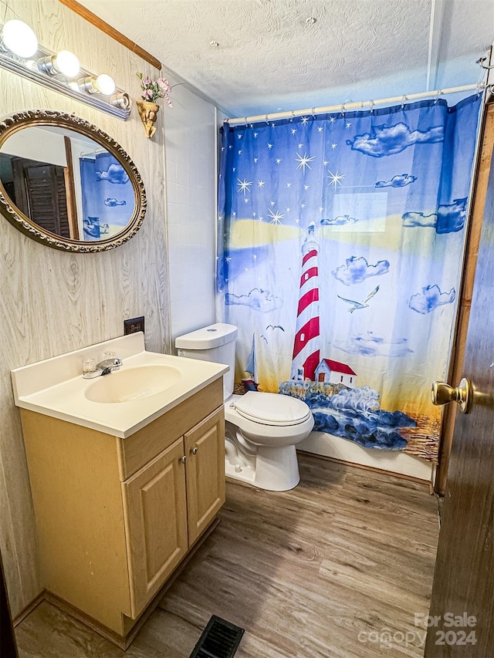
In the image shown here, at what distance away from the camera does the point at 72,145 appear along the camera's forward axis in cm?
139

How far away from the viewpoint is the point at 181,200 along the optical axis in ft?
6.77

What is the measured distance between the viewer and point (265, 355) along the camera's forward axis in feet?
8.07

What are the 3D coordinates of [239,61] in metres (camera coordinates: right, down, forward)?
(-0.03, -1.25, 1.71)

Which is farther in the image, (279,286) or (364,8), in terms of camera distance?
(279,286)

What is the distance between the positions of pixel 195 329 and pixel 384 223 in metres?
1.26

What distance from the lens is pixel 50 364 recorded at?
1374 millimetres

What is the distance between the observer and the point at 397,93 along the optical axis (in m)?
2.07

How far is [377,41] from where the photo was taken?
60.4 inches

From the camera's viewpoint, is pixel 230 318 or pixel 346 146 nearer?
pixel 346 146

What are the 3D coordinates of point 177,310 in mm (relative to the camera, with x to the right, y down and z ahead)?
(-400, -107, 2121)

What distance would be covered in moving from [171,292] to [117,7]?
1.21 metres

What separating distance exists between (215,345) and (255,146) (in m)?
1.25

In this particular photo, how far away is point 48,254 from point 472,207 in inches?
72.8

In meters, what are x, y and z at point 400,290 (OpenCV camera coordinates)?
(0.86, -0.22, 2.05)

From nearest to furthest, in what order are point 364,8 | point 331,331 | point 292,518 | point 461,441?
point 461,441 → point 364,8 → point 292,518 → point 331,331

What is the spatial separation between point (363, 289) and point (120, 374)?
1414 millimetres

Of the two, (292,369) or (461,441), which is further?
(292,369)

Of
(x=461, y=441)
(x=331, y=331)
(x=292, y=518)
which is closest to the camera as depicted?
(x=461, y=441)

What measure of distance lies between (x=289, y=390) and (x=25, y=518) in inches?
61.7

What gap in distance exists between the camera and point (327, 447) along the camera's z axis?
7.97ft

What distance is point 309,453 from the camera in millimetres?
2486

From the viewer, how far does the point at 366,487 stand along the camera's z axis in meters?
2.16
